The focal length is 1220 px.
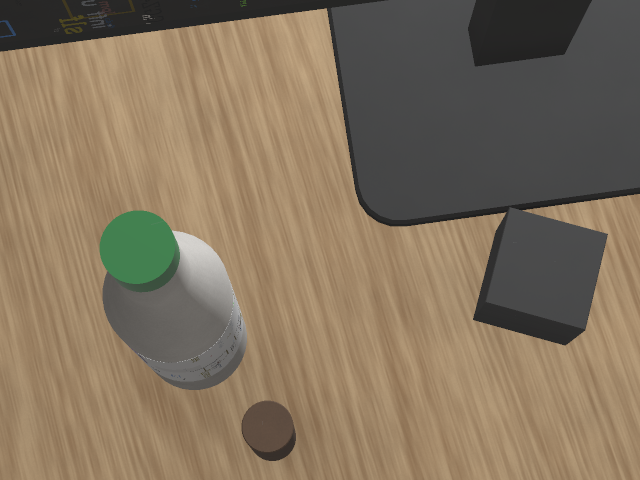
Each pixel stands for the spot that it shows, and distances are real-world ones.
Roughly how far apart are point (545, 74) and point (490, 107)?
4.0 cm

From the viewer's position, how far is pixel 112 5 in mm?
563

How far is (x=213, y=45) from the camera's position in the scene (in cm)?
75.0

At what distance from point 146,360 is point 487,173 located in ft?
0.785

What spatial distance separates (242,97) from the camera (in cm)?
74.2

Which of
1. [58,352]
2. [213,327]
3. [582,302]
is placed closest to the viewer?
[213,327]

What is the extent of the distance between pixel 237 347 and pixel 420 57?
8.40 inches

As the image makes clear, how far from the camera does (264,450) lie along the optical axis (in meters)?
0.622

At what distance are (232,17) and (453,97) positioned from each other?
185mm

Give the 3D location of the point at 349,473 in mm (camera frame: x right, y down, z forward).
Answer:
(17, 132, 689)

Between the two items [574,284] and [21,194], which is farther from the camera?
[21,194]

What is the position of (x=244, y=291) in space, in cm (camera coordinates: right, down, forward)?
(-4.4, 3.0, 71.4)

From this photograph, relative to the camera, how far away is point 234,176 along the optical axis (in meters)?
0.730

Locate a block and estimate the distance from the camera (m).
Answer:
[540,277], 0.659 m

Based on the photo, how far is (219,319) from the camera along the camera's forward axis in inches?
22.32

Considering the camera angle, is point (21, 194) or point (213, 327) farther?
point (21, 194)

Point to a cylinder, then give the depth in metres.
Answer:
(269, 430), 0.625 metres

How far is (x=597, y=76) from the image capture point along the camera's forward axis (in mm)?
734

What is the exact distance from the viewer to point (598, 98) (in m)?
0.731
